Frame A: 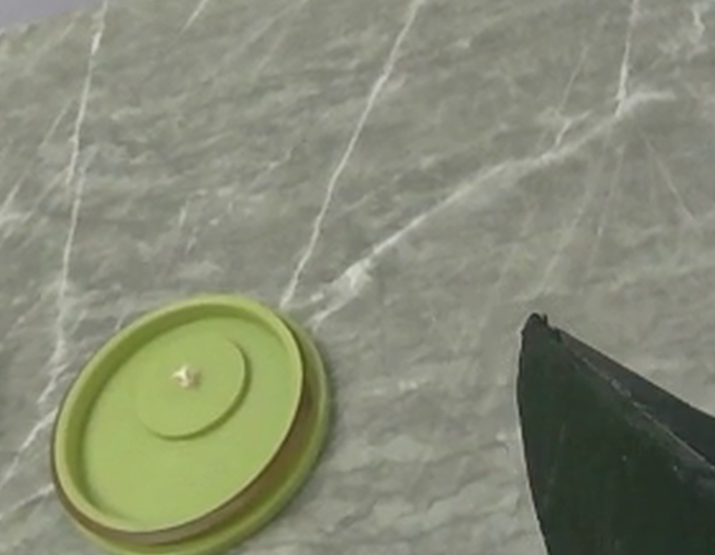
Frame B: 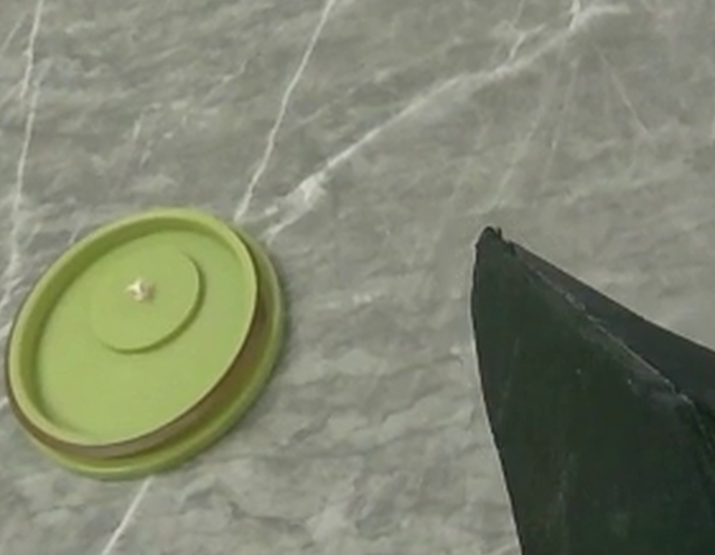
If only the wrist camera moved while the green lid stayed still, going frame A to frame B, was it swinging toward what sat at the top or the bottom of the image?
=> the bottom
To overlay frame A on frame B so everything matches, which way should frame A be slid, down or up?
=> up
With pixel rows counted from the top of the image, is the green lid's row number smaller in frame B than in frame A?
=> yes
